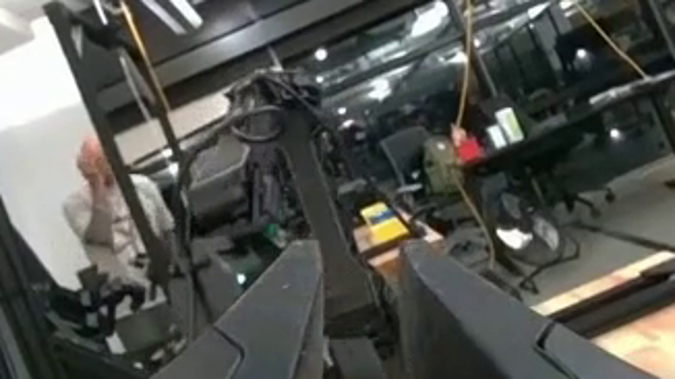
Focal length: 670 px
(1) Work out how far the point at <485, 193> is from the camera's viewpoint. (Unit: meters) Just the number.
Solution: 4.378
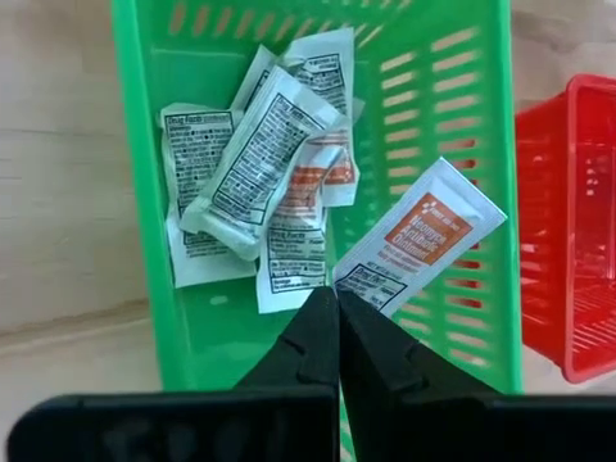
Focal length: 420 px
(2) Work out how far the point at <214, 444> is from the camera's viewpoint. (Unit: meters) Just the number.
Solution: 0.036
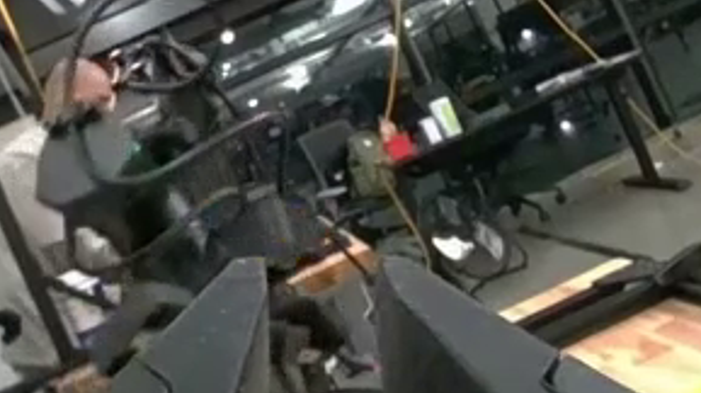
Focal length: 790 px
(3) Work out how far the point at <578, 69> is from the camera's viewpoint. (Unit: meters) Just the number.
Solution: 4.711
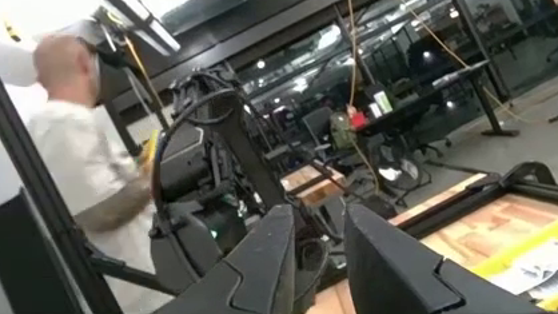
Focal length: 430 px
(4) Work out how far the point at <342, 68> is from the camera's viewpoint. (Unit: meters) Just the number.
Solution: 4.511
